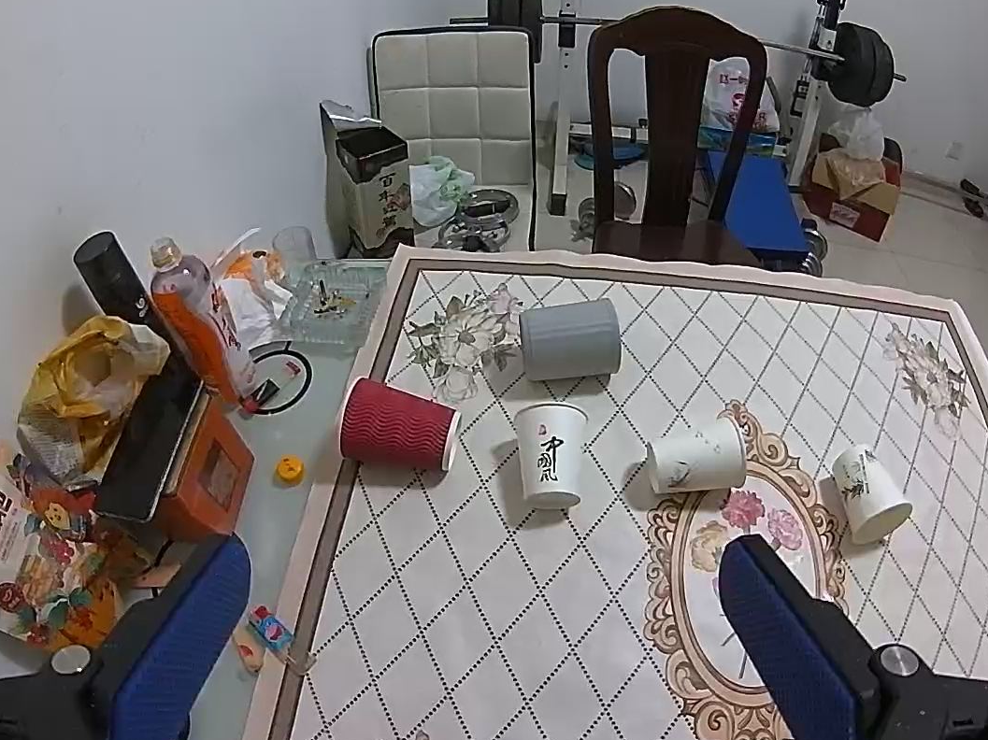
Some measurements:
Question: If the arm slides the bottle at column 187, row 299 to the left in the image, does that move it toward or away from the red ribbed cup?
Answer: Away from.

Question: Which way do you tap the red ribbed cup, right or left in this view, to open the gap between it and the bottle at column 187, row 299?
Answer: Right.

Question: Scanning this photo from top to bottom, which do you reach first, the bottle at column 187, row 299 or the red ribbed cup?
Answer: The bottle.

Question: Using top-left origin pixel coordinates, which of the red ribbed cup or the bottle at column 187, row 299 has the maximum vertical coordinate?
Answer: The red ribbed cup.

